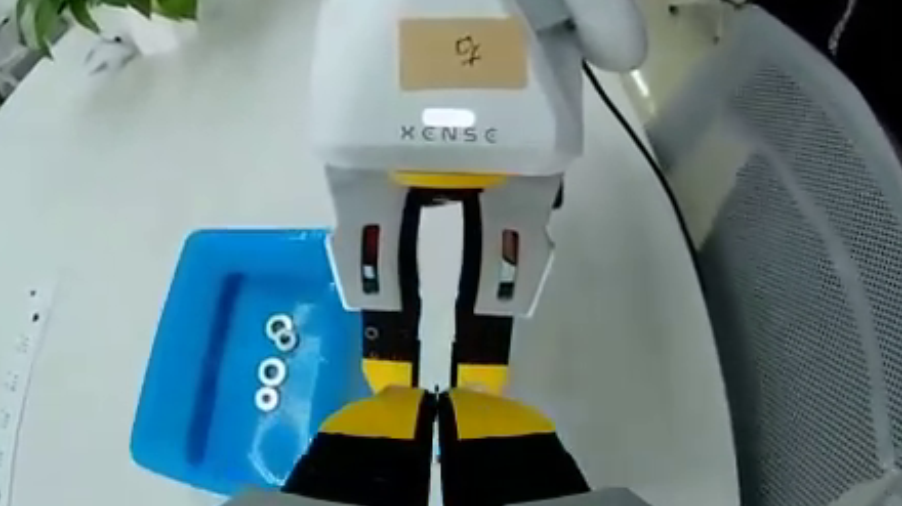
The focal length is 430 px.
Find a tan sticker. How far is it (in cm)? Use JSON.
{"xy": [449, 54], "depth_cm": 8.3}
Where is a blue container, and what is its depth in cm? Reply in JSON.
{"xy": [203, 433], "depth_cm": 22.5}
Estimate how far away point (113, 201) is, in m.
0.367
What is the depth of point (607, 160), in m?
0.352
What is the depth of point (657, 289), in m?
0.274
